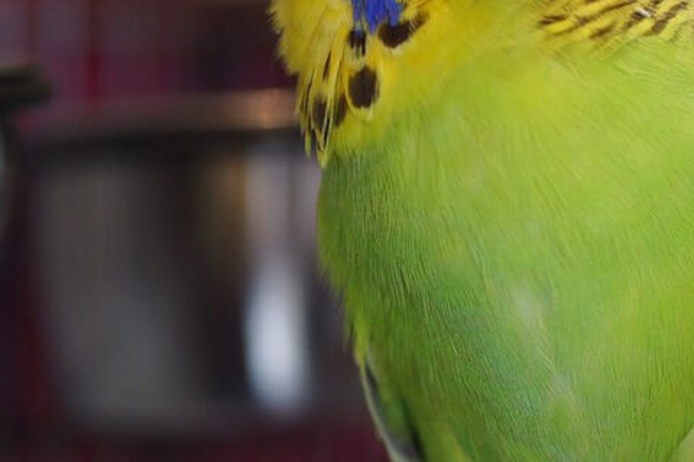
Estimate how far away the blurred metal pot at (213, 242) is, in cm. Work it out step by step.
Edges: (192, 97), (192, 437)
Real size ≈ 5.3 cm
Apparent size = 437 − 97 = 340 px
Focal length ≈ 4780 px
Depth = focal length × real size ÷ apparent size = 4780 × 5.3 ÷ 340 = 74.5 cm
